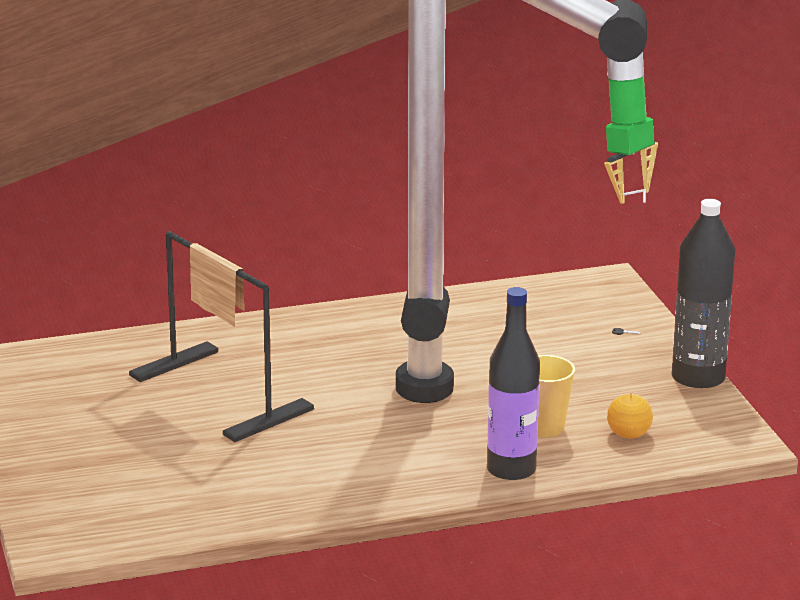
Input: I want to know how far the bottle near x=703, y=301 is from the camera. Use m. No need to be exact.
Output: 3.8 meters.
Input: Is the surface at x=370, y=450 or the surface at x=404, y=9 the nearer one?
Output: The surface at x=370, y=450.
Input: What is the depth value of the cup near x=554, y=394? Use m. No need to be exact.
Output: 3.6 meters.
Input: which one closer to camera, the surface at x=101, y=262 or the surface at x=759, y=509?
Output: The surface at x=759, y=509.
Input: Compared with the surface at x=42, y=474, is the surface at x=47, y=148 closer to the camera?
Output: No.
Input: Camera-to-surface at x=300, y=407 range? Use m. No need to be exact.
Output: 3.7 meters.
